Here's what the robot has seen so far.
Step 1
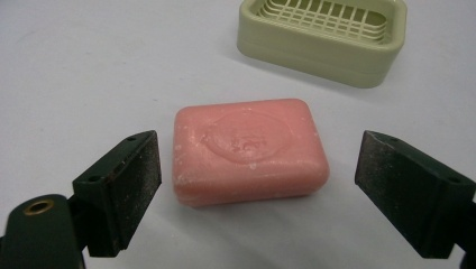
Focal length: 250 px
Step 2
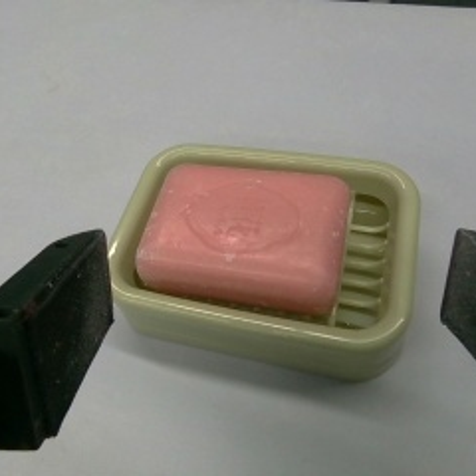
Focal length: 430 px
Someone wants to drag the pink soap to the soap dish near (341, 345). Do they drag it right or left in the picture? right
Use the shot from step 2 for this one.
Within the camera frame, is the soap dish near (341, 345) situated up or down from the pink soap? down
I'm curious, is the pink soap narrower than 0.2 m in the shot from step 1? yes
